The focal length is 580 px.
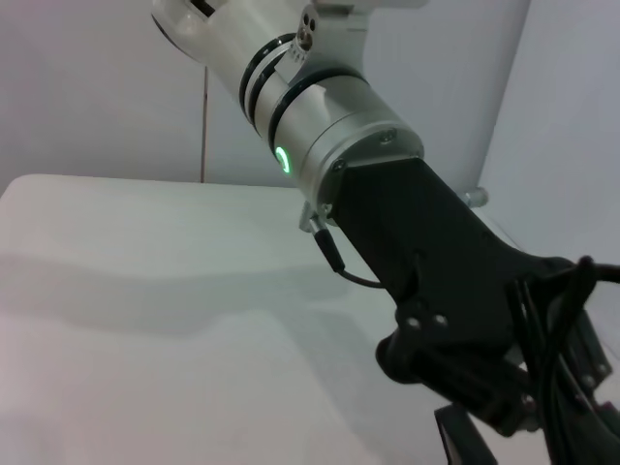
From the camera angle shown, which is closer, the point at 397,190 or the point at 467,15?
the point at 397,190

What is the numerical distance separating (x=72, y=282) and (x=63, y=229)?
0.094 meters

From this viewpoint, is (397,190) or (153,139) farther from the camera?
(153,139)

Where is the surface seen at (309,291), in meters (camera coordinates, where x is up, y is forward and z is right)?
(-0.055, 0.560, -0.007)

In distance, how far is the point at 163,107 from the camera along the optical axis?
27.09 inches

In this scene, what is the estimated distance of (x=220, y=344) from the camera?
1.566 ft

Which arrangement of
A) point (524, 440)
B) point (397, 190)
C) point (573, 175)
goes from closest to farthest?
point (397, 190) → point (524, 440) → point (573, 175)

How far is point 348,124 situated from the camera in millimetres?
228

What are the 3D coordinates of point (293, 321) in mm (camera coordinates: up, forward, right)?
(-77, 515, -21)

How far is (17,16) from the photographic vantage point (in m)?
0.619

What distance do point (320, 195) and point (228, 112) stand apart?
50.0 cm

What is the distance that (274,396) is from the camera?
17.10 inches

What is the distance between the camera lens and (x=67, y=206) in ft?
2.074

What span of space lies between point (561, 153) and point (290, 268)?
309 millimetres

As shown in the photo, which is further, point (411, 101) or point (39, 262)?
point (411, 101)

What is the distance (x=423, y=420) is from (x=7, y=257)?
393 millimetres

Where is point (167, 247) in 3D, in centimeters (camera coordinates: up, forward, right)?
(-1.4, 59.2, -15.1)

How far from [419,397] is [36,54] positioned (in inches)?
20.97

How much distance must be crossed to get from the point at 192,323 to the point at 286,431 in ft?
0.448

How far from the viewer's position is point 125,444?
0.383 m

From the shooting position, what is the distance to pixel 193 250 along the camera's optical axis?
596mm

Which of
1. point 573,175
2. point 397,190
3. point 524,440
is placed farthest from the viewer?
point 573,175

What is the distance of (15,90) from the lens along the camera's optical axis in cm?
65.7
